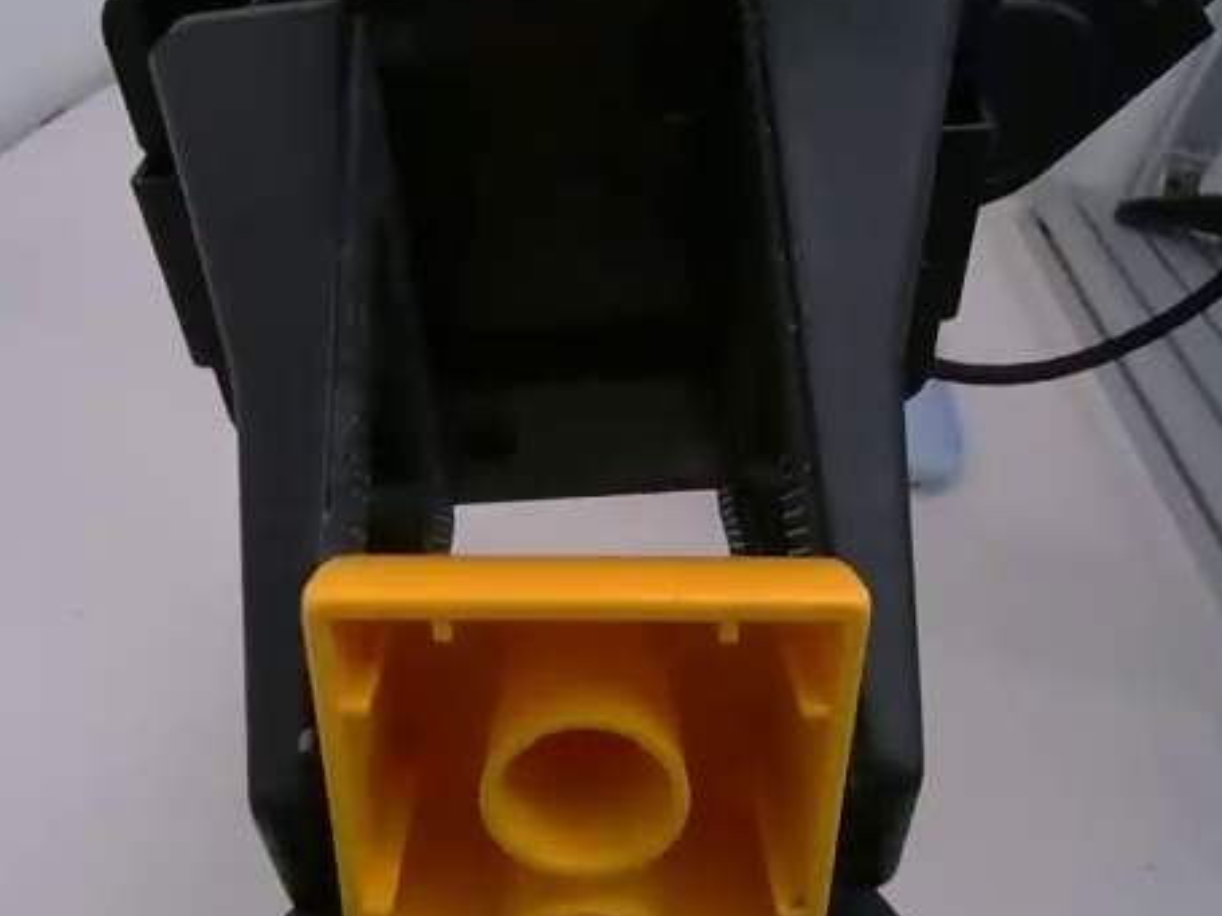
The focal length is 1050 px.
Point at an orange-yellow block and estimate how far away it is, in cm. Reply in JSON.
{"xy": [589, 753], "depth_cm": 7.5}
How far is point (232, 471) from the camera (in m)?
0.431
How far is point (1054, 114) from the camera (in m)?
0.196
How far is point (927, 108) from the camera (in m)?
0.091
